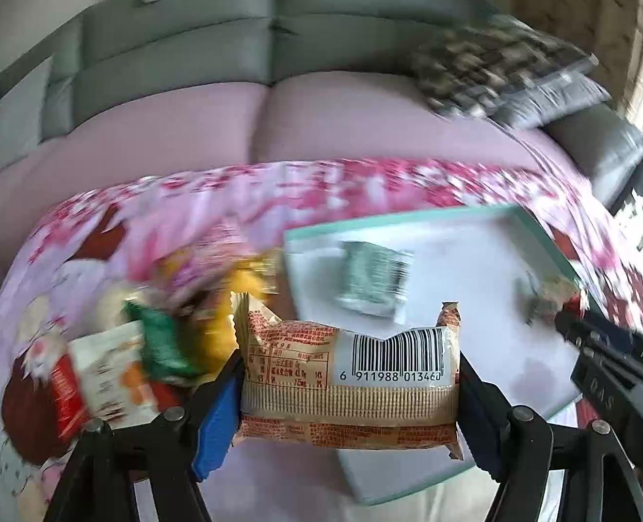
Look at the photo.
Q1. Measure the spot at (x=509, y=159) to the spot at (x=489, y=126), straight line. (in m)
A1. 0.107 meters

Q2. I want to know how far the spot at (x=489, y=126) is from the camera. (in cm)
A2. 51.1 centimeters

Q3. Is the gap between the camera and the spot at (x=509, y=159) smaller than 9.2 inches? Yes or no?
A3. No

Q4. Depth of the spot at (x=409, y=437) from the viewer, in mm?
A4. 82 millimeters

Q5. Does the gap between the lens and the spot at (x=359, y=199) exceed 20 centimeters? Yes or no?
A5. Yes

